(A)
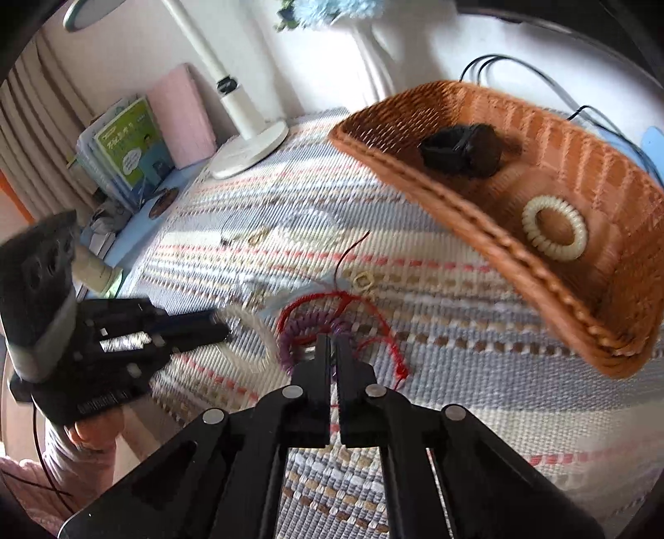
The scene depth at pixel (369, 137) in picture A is 22 centimetres.
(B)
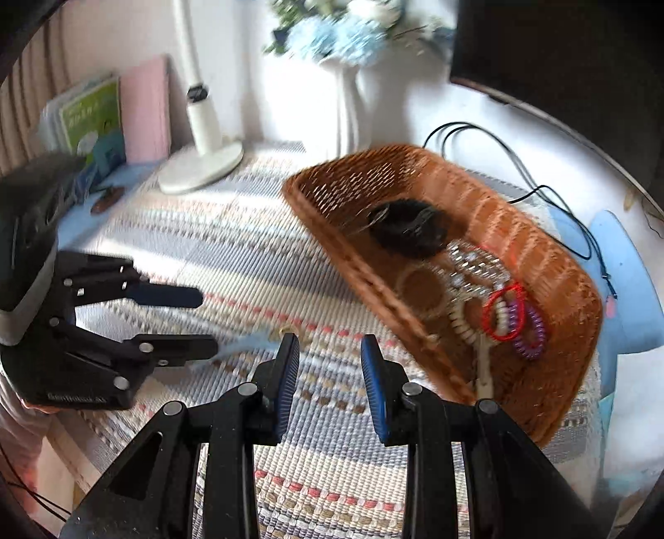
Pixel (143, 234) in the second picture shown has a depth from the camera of 28 centimetres.
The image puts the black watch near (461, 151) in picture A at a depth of 16 centimetres.
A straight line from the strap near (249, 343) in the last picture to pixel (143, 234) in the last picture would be 24 centimetres long.
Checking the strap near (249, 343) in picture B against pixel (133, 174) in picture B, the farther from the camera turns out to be pixel (133, 174) in picture B.
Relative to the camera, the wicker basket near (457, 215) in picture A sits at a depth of 11 centimetres.
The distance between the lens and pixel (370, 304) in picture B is 15 centimetres.
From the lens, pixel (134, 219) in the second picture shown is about 30 centimetres away.
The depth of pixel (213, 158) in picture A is 46 centimetres.
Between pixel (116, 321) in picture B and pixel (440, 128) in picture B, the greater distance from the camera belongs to pixel (440, 128) in picture B.
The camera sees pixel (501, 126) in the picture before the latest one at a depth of 19 centimetres.
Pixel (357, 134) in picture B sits 29 centimetres from the camera.
